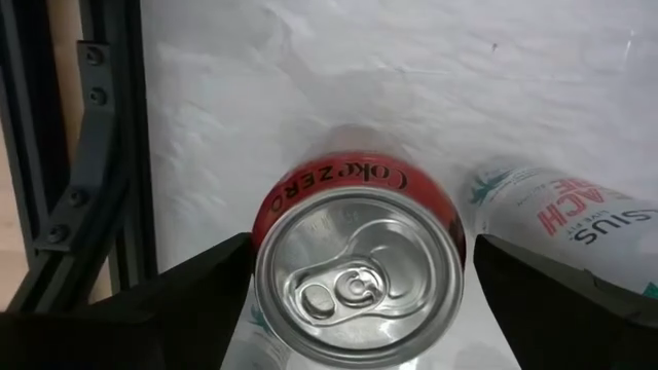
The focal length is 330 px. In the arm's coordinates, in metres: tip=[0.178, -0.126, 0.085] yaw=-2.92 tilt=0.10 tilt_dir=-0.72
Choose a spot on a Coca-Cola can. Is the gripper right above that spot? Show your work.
Coca-Cola can: at (360, 232)
Spot straight below the gripper: (362, 246)
Gap right in the picture: about -0.001 m
Gap up in the picture: about 0.011 m
Picture right, in the arm's axes = (cos(yaw), sin(yaw)) = (cos(-2.92), sin(-2.92)) = (-0.976, -0.220)
Picture up, in the arm's axes = (-sin(yaw), cos(yaw)) = (0.220, -0.976)
Move = gap right * picture right + gap up * picture up = -0.001 * (-0.976, -0.220) + 0.011 * (0.220, -0.976) = (0.003, -0.011) m
Goal = tip + move = (0.178, -0.126) + (0.003, -0.011) = (0.181, -0.137) m
Distance to move = sqrt(0.003^2 + (-0.011)^2) = 0.011 m
Lined up (within 0.02 m)? 0.011 < 0.02, so yes
